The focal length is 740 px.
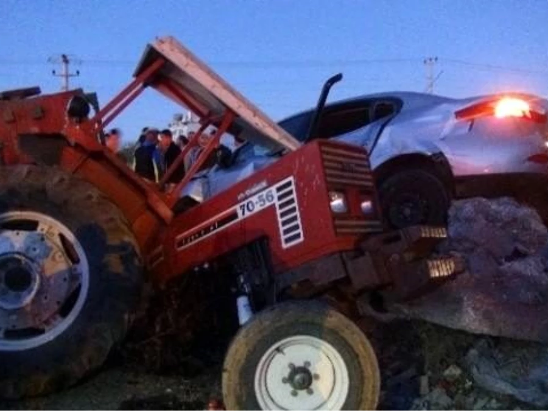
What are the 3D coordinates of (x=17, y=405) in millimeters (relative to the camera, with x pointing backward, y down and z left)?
(-4573, 1234, 1581)

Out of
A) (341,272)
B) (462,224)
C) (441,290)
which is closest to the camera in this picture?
(341,272)

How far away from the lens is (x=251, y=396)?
394 cm

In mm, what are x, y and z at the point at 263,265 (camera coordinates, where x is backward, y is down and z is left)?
(-4707, 378, 64)

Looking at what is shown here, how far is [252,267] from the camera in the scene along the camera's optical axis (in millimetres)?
4793

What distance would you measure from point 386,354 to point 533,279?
4.41 feet

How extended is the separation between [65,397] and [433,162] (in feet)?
13.9

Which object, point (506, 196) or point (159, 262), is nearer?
point (159, 262)

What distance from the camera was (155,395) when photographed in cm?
473

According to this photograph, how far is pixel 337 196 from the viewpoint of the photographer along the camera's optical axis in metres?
4.52

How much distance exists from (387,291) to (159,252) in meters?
1.54

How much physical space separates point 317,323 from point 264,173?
1121 millimetres

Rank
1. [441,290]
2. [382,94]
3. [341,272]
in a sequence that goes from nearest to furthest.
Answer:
[341,272], [441,290], [382,94]

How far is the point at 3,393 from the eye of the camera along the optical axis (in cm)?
438

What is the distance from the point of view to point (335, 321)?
3983mm

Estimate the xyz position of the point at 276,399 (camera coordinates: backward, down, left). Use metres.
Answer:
(-3.98, 1.04, -0.01)

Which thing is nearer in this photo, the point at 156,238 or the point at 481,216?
the point at 156,238

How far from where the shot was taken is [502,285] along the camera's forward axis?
5.61 m

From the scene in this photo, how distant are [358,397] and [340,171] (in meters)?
1.39

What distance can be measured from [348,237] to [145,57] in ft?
6.08

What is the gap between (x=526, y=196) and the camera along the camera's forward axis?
22.9ft

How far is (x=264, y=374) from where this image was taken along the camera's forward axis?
3988mm

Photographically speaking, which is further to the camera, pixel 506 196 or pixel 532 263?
pixel 506 196
